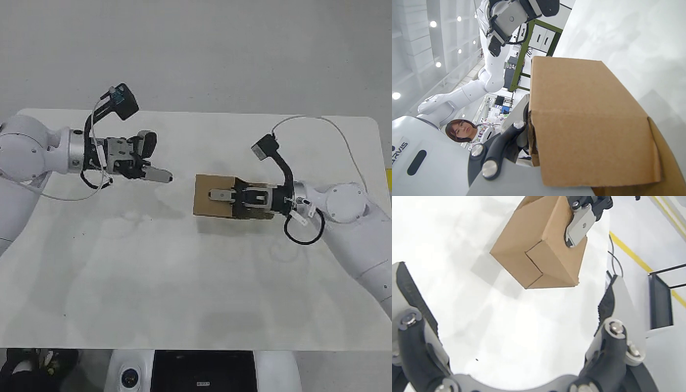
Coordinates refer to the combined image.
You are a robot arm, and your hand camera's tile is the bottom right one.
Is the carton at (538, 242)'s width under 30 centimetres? yes
